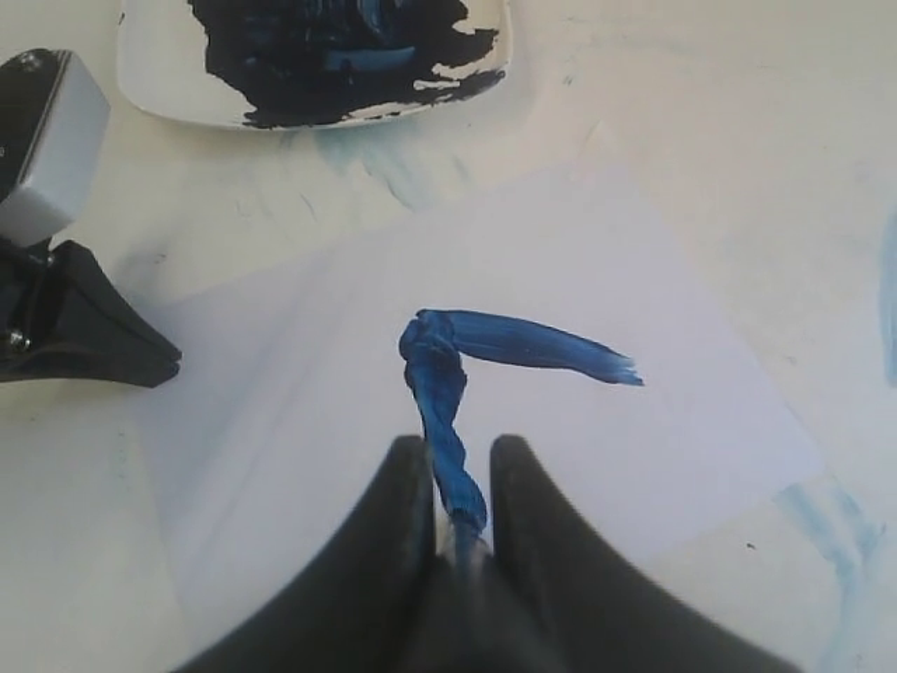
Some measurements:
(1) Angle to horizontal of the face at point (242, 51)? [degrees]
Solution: 1
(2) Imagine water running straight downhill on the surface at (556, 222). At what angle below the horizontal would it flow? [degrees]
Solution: 0
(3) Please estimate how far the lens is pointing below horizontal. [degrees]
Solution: 67
